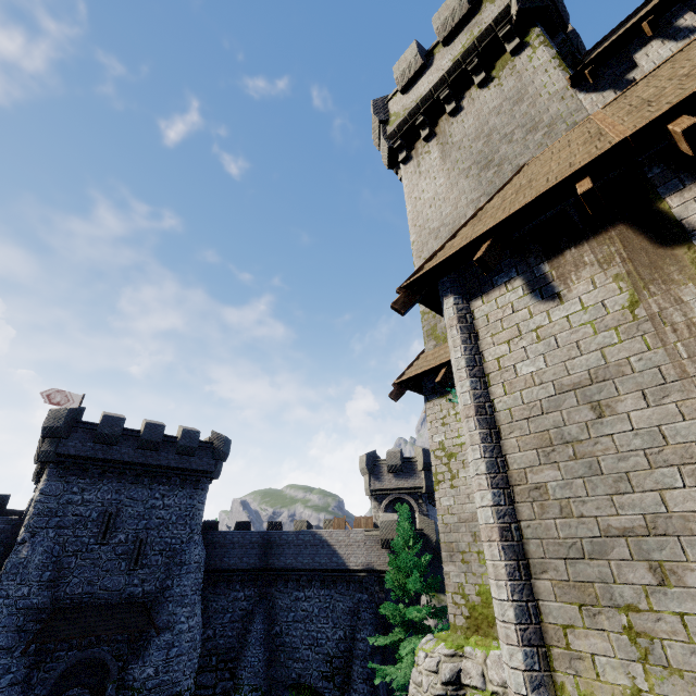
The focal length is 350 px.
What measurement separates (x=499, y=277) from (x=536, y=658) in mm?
4640

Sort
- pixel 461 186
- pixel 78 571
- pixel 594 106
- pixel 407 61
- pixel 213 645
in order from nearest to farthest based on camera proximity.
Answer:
pixel 594 106 → pixel 461 186 → pixel 407 61 → pixel 78 571 → pixel 213 645

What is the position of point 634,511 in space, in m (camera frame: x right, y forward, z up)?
(2.76, 3.35, -1.58)

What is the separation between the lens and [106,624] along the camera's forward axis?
19469 millimetres

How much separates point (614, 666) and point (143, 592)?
26825mm

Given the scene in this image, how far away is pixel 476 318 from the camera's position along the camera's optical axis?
5492 millimetres

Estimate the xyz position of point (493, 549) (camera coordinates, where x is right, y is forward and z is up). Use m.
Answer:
(1.69, 4.05, -2.35)

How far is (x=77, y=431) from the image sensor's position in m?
22.2

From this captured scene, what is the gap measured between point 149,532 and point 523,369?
26.7 m

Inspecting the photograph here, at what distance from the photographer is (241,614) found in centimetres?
2573

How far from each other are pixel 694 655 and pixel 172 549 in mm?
27543

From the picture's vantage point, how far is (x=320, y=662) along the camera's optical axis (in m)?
23.6

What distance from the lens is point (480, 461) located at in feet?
14.8

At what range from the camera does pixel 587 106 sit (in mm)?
8602

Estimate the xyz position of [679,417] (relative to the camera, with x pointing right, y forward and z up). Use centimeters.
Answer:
(316, 332, -66)

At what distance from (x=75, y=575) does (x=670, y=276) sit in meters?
28.6

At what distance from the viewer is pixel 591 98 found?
860 cm

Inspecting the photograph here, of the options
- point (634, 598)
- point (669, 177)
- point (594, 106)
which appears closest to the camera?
point (634, 598)

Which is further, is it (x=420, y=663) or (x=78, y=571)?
(x=78, y=571)

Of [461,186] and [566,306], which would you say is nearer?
[566,306]

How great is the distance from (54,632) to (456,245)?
26705mm

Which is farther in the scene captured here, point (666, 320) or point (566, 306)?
point (566, 306)

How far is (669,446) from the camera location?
331 centimetres
